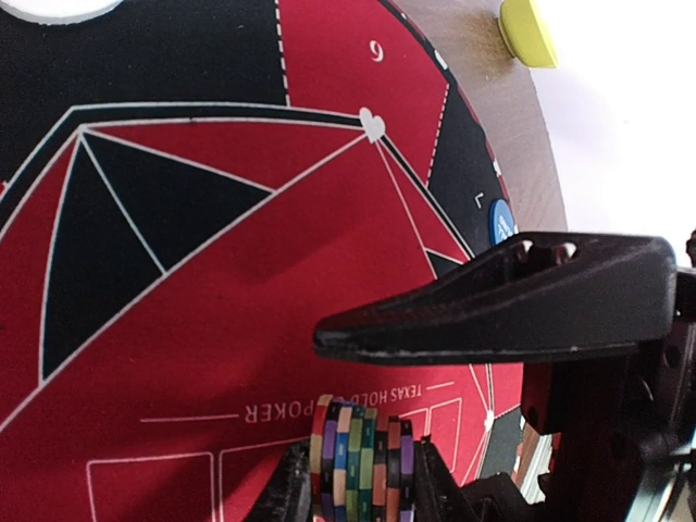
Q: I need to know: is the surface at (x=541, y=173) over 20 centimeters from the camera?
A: yes
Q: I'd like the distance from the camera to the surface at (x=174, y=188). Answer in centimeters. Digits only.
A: 8.4
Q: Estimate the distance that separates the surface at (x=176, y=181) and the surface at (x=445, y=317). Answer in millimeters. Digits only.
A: 73
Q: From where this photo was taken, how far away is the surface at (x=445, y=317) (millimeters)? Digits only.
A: 70
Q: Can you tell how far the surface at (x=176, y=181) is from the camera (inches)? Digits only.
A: 3.3
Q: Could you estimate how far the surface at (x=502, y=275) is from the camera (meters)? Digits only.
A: 0.103
